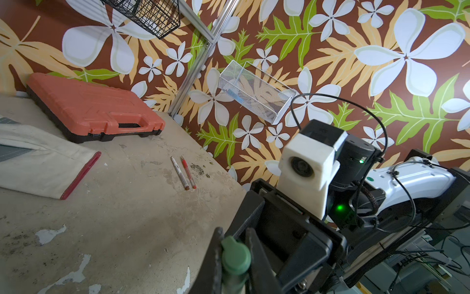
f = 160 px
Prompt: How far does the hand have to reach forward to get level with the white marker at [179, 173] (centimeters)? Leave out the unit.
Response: 34.8

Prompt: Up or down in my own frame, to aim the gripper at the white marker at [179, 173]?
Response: down

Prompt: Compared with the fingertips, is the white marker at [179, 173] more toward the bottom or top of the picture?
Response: top

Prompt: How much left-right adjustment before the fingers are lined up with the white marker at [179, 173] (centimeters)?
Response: 16.5 to the left

